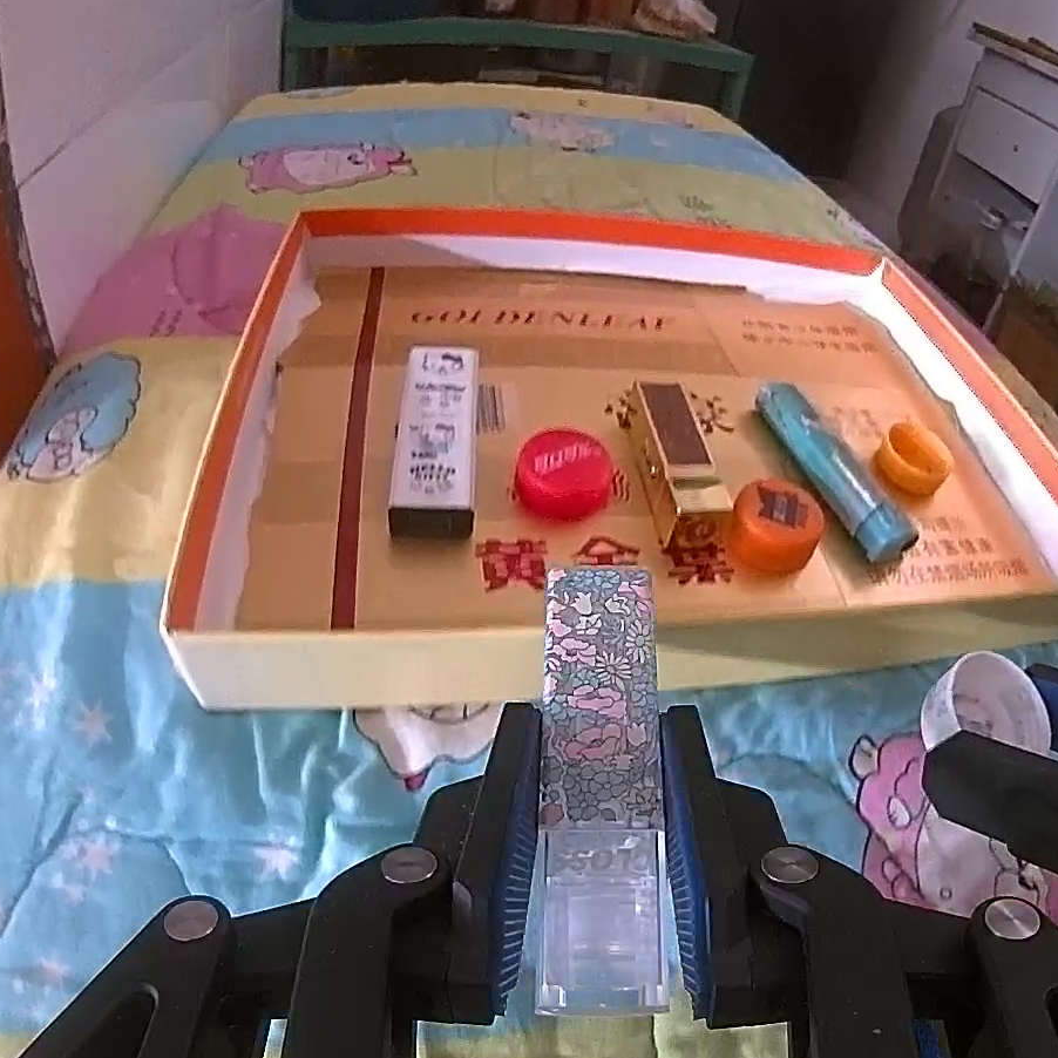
Query: Am I right that the red bottle cap near 563,472 is wider than 6.7 centimetres?
Result: Nope
Query: Could you work out the distance between the shallow orange-rimmed box near 341,657 and the floral-patterned lighter near 603,795 (cm)? Round it. Spell it out.
Result: Seven centimetres
Query: Which has more distance from the camera: the red bottle cap near 563,472 or the shallow orange-rimmed box near 341,657?
Result: The red bottle cap
